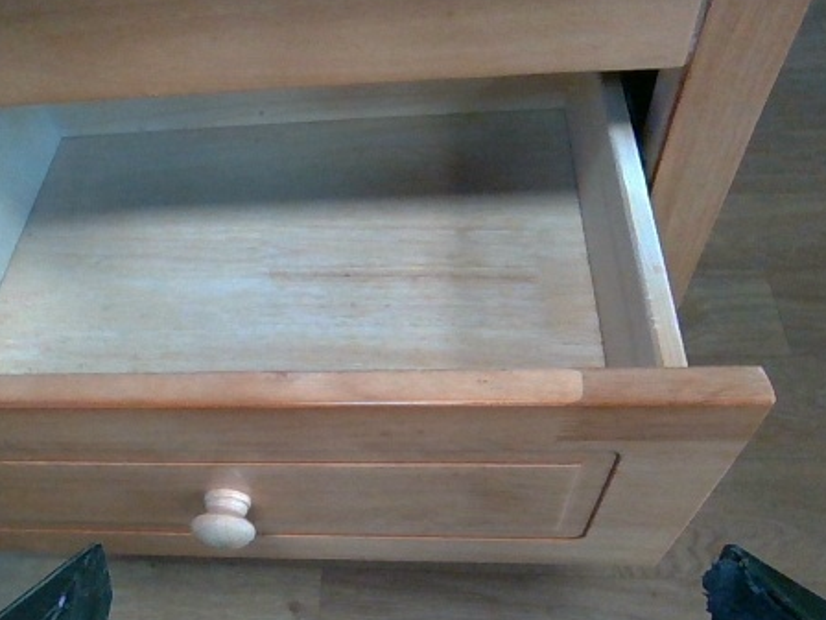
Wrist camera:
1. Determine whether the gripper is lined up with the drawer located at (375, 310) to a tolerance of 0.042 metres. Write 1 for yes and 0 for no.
0
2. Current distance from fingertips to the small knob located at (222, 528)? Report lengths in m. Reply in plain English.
The straight-line distance between the gripper tips and the small knob located at (222, 528) is 0.187 metres.
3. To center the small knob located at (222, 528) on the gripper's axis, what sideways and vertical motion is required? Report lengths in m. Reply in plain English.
The in-plane displacement from the gripper axis to the small knob located at (222, 528) amounts to 0.052 metres to the left and 0.112 metres down.
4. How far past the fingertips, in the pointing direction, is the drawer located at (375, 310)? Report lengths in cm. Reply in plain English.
To be level with the drawer located at (375, 310), the gripper must still advance 28.7 centimetres.
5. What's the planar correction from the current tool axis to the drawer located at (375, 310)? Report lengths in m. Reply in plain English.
The in-plane displacement from the gripper axis to the drawer located at (375, 310) amounts to 0.012 metres to the right and 0.086 metres down.
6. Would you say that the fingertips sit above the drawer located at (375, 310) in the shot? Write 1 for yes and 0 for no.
0.
